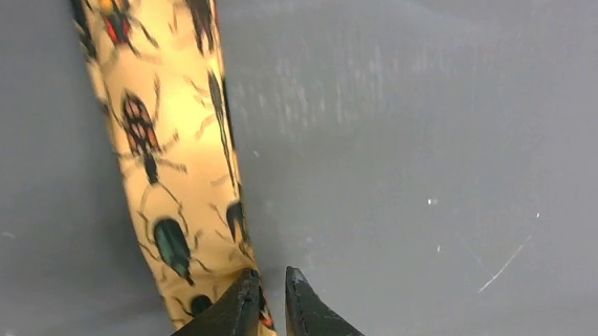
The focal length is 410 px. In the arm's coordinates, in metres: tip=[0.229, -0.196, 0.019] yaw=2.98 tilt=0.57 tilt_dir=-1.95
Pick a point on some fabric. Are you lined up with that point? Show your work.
Fabric: at (148, 27)
Going straight down, the gripper lands at: (267, 268)
Error right in the picture ≈ -0.035 m
Error up in the picture ≈ 0.083 m
Picture right, in the arm's axes = (cos(yaw), sin(yaw)) = (cos(2.98), sin(2.98)) = (-0.987, 0.161)
Picture up, in the arm's axes = (-sin(yaw), cos(yaw)) = (-0.161, -0.987)
Move = error right × picture right + error up × picture up = -0.035 × (-0.987, 0.161) + 0.083 × (-0.161, -0.987) = (0.021, -0.088) m
Goal = tip + move = (0.229, -0.196) + (0.021, -0.088) = (0.250, -0.284) m
Length of the move = √(0.021² + (-0.088)²) = 0.090 m
Lined up (within 0.02 m)? 0.090 ≥ 0.02, so no
